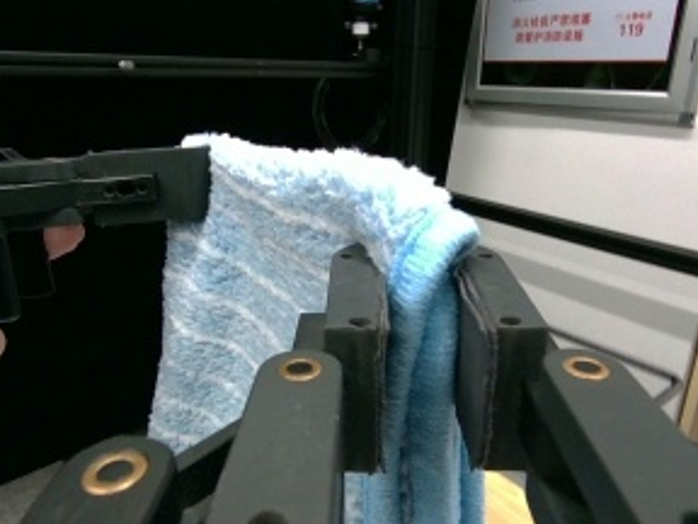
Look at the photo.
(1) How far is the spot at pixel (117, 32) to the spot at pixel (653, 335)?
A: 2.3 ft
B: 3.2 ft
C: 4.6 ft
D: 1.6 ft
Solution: C: 4.6 ft
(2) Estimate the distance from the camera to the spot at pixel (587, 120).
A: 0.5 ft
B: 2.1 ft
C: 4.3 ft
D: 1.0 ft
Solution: C: 4.3 ft
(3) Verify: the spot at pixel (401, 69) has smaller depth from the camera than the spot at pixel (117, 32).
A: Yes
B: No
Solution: B: No
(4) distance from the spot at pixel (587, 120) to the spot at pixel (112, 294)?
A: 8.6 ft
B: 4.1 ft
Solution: B: 4.1 ft
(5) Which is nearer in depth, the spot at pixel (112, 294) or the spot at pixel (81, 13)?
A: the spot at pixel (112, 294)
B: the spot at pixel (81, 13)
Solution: B: the spot at pixel (81, 13)
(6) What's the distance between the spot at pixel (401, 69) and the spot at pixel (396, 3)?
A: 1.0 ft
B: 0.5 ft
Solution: B: 0.5 ft
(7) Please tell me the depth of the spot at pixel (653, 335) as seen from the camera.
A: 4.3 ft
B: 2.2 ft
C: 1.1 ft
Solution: A: 4.3 ft
